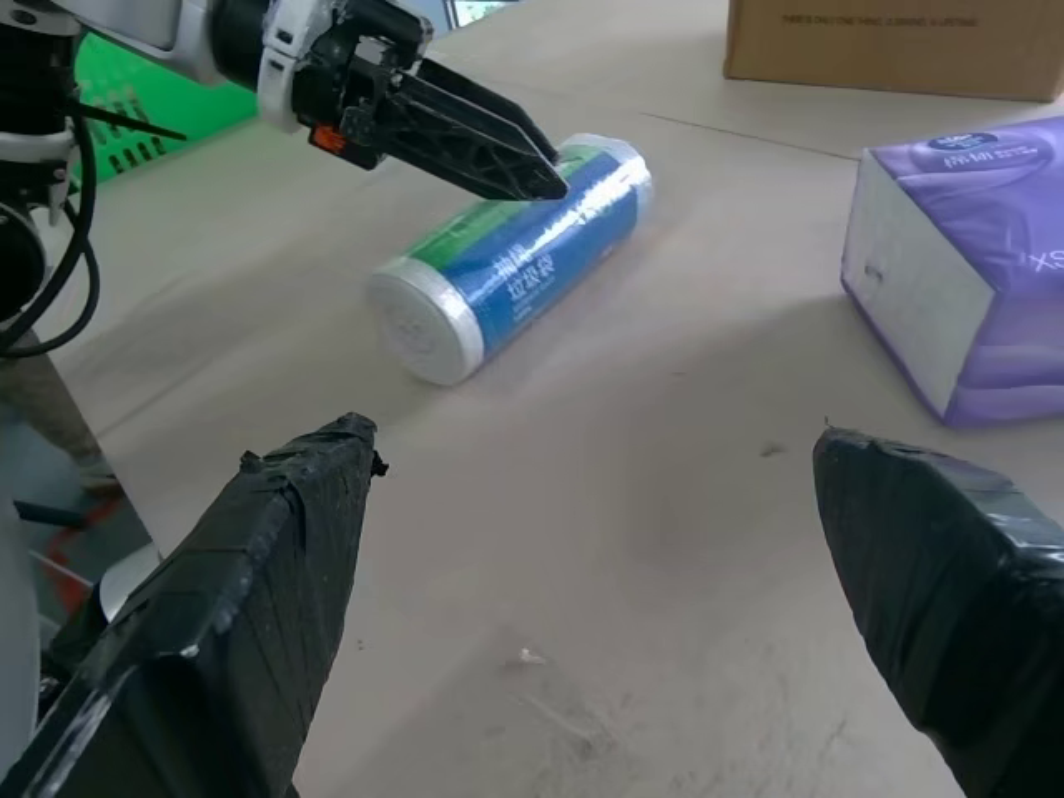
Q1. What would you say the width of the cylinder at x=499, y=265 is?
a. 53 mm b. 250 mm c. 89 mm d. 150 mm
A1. a

